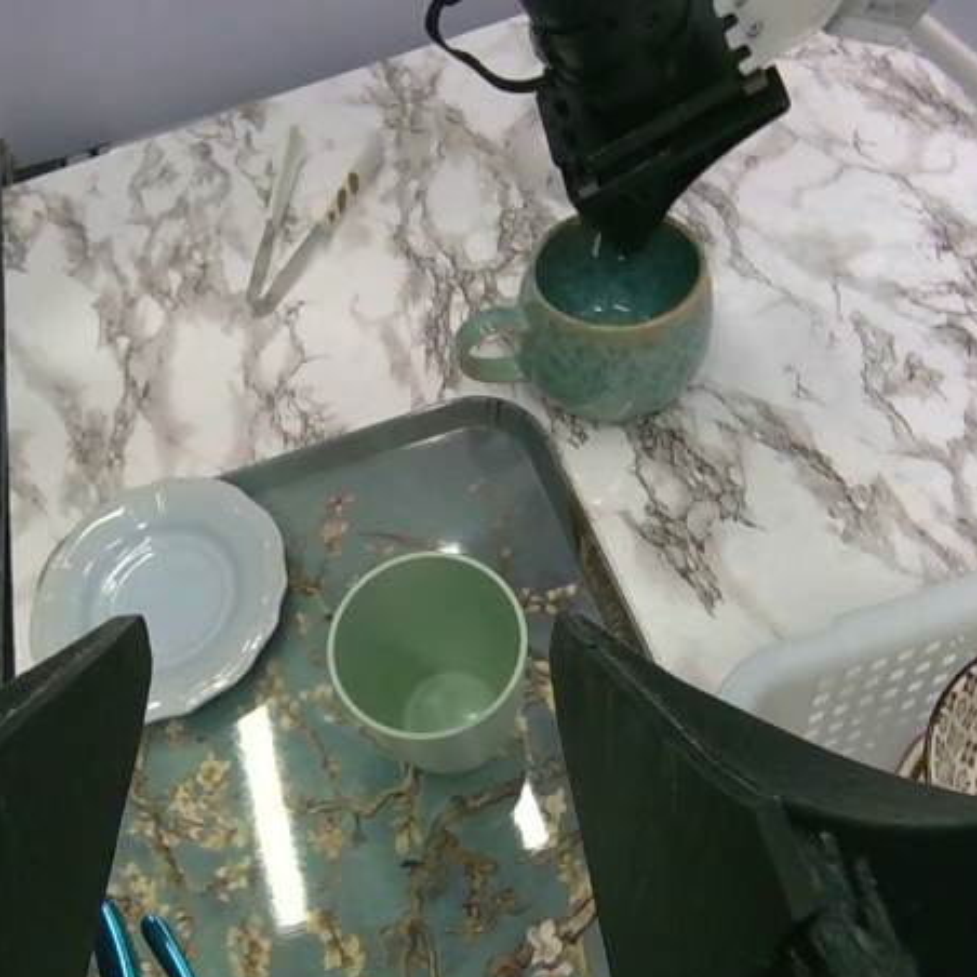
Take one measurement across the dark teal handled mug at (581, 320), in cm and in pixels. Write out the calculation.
Real size ≈ 12.8 cm
Endpoints: (467, 320), (712, 320)
Apparent size = 712 − 467 = 245 px
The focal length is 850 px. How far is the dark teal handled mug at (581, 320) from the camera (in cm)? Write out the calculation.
Distance from the camera = focal length × real size ÷ apparent size = 850 × 12.8 ÷ 245 = 44.4 cm
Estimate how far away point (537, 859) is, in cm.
38.4
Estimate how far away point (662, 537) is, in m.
0.457
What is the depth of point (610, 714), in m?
0.111
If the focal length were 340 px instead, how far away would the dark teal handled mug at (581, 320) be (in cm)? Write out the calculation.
Distance from the camera = focal length × real size ÷ apparent size = 340 × 12.8 ÷ 245 = 17.8 cm
